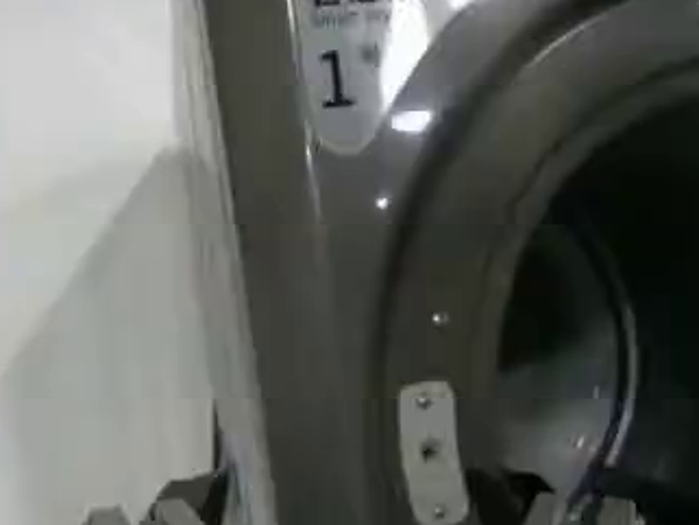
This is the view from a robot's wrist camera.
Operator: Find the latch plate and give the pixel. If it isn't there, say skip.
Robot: column 427, row 452
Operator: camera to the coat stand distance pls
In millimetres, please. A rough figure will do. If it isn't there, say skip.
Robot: skip
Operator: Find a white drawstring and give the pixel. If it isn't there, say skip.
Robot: skip
